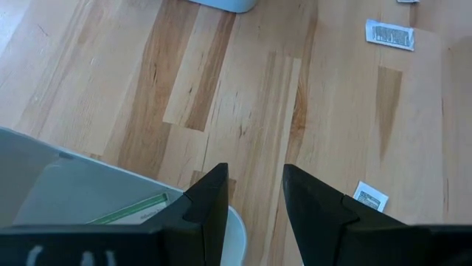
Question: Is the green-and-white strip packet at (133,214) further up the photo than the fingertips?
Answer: No

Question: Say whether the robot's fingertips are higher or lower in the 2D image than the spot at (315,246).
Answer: Higher

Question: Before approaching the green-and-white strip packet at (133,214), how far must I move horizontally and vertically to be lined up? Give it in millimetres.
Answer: Left 106 mm and down 87 mm

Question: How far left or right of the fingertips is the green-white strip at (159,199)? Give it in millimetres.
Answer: Left 83 mm

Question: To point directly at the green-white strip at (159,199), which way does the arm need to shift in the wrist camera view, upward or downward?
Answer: Down

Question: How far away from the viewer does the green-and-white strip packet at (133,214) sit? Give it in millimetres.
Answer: Approx. 218 mm

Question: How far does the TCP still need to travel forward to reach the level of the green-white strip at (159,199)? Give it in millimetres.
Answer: Approx. 91 mm

